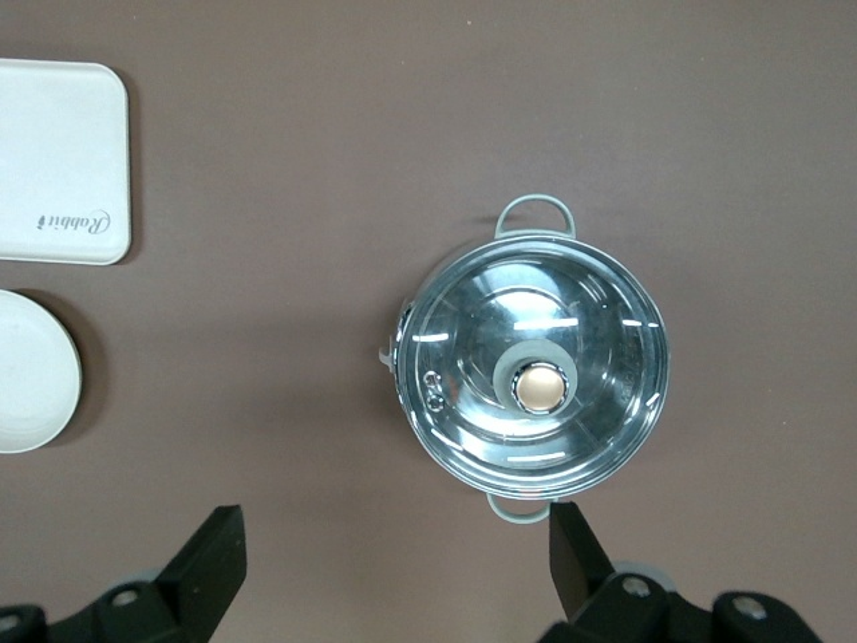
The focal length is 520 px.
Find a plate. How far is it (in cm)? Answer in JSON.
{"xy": [40, 362], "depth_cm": 61.1}
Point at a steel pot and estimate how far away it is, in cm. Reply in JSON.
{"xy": [528, 358], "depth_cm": 42.7}
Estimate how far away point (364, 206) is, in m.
0.58
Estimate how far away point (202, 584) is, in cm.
12.1
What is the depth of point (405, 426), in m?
0.61
